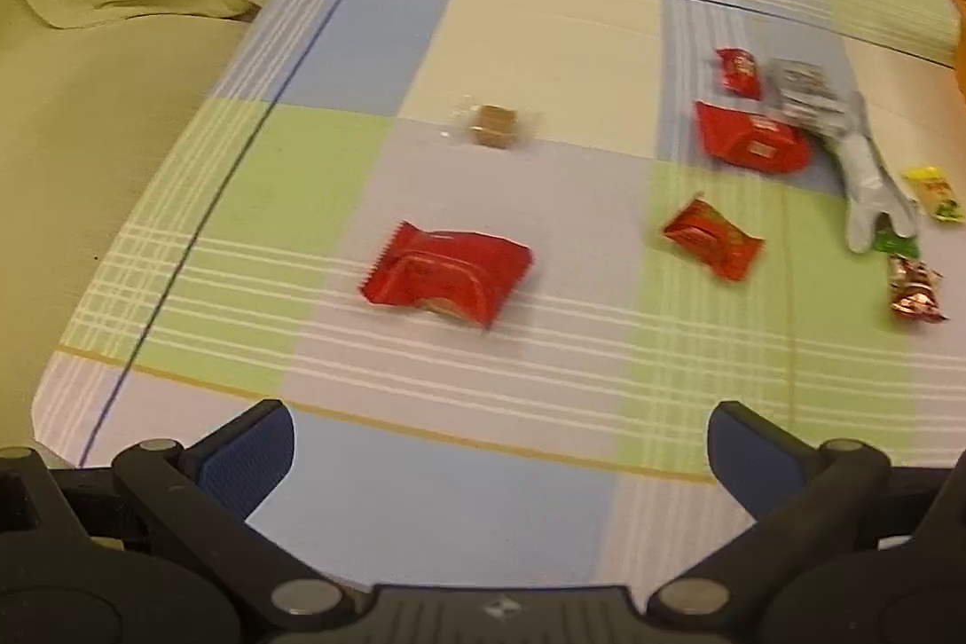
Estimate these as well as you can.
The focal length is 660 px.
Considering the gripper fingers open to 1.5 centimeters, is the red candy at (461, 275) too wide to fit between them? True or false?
true
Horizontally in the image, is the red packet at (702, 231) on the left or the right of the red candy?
right
